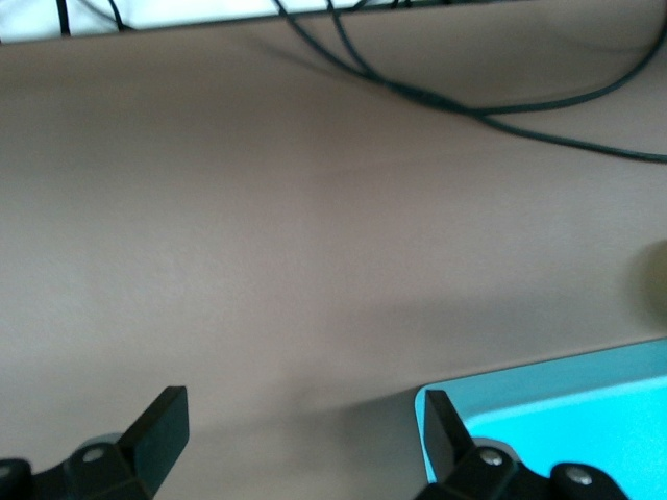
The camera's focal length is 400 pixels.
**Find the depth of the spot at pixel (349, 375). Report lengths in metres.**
~0.252 metres

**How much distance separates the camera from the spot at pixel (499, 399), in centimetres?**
~18.1 centimetres

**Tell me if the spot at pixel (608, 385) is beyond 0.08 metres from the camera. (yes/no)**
Yes

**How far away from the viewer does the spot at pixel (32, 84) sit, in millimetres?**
~262 millimetres

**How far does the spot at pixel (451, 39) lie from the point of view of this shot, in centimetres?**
~28.8 centimetres

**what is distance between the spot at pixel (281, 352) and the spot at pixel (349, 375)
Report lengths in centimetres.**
~4.5 centimetres

